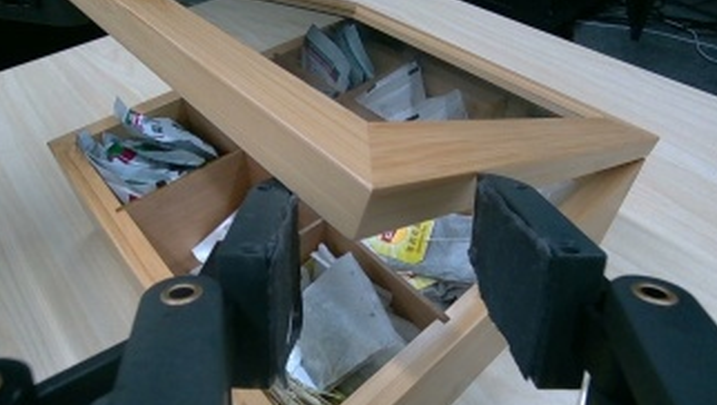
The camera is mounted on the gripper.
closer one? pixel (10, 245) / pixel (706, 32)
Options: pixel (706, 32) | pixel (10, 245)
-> pixel (10, 245)
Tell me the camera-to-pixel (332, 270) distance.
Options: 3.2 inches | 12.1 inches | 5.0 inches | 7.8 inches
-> 7.8 inches
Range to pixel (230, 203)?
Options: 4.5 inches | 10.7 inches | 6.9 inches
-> 10.7 inches
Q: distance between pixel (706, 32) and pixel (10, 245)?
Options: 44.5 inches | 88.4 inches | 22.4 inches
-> 88.4 inches
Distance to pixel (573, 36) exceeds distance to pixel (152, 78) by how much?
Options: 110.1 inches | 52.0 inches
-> 52.0 inches
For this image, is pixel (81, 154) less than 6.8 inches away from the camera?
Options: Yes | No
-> No
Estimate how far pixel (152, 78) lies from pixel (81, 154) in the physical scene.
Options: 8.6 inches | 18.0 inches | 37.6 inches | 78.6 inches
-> 8.6 inches
